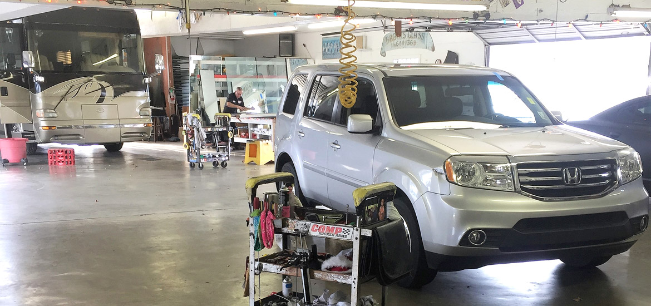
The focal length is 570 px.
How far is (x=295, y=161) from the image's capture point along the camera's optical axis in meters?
5.89

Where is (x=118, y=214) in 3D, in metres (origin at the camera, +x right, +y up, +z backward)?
(-2.53, -0.75, -7.02)

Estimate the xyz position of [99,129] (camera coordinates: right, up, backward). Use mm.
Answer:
(-4853, 507, -12305)

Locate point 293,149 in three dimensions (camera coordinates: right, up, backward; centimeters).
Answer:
(-33, 4, -593)

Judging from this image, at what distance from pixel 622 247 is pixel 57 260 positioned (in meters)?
4.63

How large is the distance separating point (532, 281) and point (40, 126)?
1048 cm

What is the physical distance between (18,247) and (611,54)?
11.7m

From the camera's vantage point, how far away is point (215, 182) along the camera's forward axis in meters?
9.52

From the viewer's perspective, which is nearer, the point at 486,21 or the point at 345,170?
the point at 345,170

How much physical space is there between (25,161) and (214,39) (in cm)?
1070

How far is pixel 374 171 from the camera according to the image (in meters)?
4.51

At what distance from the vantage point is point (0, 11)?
11484 mm

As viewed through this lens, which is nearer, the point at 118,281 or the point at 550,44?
the point at 118,281

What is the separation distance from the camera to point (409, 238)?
4.09 meters

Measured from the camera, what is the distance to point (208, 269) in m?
4.85

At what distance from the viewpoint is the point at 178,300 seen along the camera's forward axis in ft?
13.6

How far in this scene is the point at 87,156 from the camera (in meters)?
13.4

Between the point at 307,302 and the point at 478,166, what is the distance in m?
1.46

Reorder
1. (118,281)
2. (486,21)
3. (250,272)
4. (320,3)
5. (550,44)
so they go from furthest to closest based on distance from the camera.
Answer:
(550,44), (486,21), (320,3), (118,281), (250,272)

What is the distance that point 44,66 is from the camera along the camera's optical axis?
38.4 feet

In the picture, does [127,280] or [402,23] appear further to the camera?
[402,23]

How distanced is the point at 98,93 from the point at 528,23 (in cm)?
887

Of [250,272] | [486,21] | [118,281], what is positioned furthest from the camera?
[486,21]
